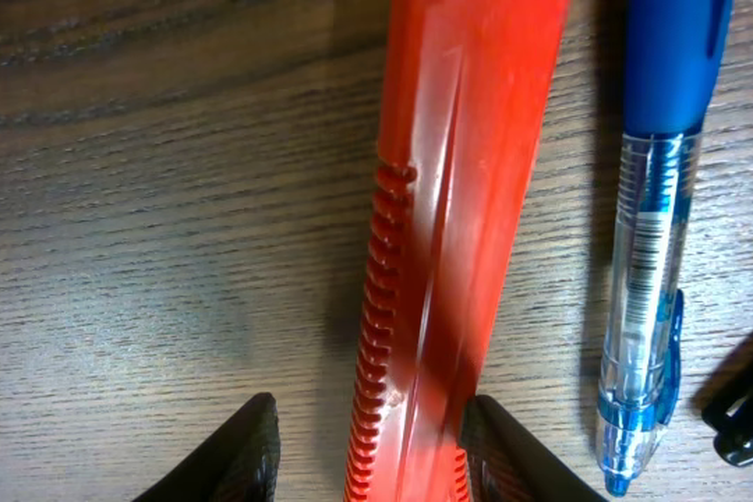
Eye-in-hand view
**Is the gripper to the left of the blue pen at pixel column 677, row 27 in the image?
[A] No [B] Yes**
[B] Yes

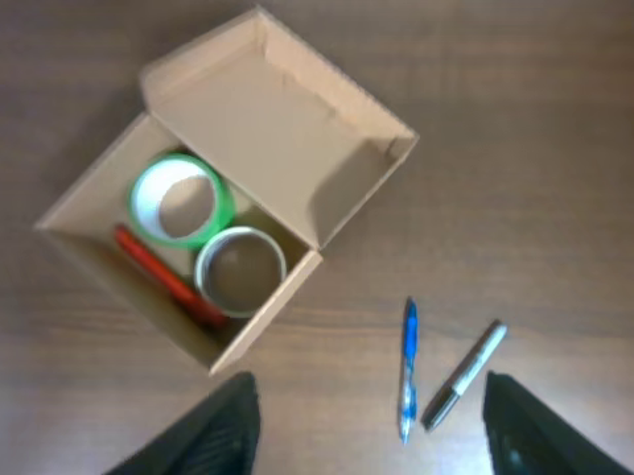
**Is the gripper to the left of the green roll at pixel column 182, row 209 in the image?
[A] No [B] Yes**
[A] No

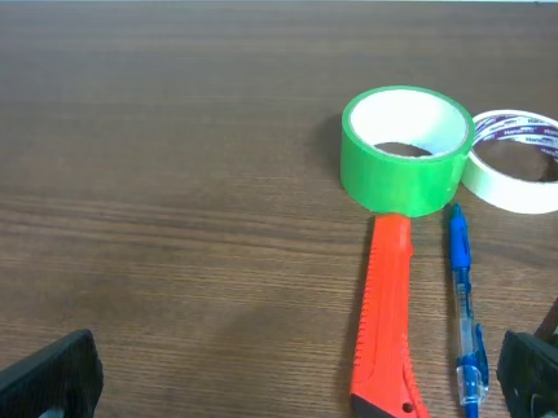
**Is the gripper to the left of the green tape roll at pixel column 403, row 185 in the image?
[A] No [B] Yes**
[B] Yes

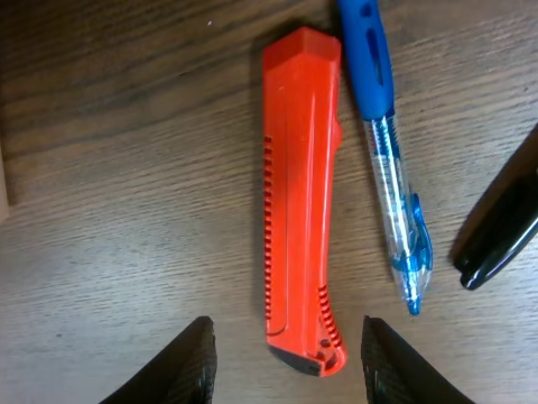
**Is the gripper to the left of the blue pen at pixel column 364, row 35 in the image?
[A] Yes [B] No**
[A] Yes

